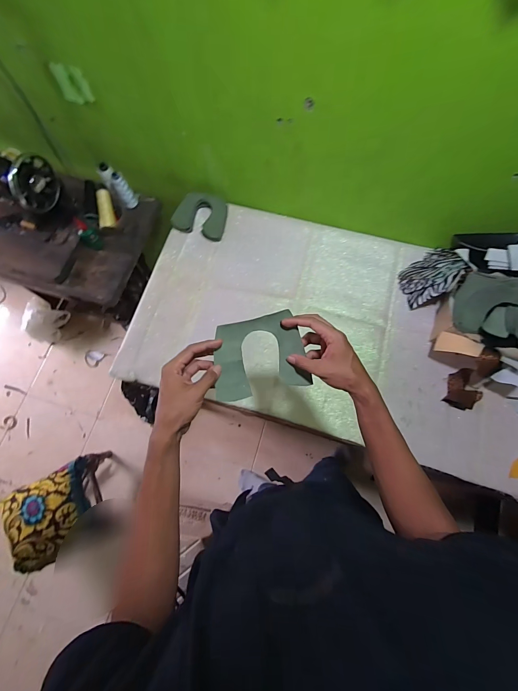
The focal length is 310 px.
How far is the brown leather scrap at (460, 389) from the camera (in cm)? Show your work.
Edge pixels: (463, 368), (463, 411)
Physical size ~ 11.0 cm
Apparent size = 411 - 368 = 43 px
Distance = focal length * physical size / apparent size = 310 * 11.0 / 43 = 79.3 cm
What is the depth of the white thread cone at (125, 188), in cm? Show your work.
Edge pixels: (111, 174), (137, 206)
Physical size ~ 12.7 cm
Apparent size = sqrt((137 - 111)**2 + (206 - 174)**2) = 41 px
Distance = focal length * physical size / apparent size = 310 * 12.7 / 41 = 96.0 cm
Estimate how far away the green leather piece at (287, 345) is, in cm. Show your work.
Edge pixels: (215, 364), (303, 345)
Physical size ~ 14.2 cm
Apparent size = sqrt((303 - 215)**2 + (364 - 345)**2) = 90 px
Distance = focal length * physical size / apparent size = 310 * 14.2 / 90 = 48.9 cm
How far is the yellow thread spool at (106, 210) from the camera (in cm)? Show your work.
Edge pixels: (104, 188), (108, 228)
Physical size ~ 12.1 cm
Apparent size = sqrt((108 - 104)**2 + (228 - 188)**2) = 40 px
Distance = focal length * physical size / apparent size = 310 * 12.1 / 40 = 93.8 cm
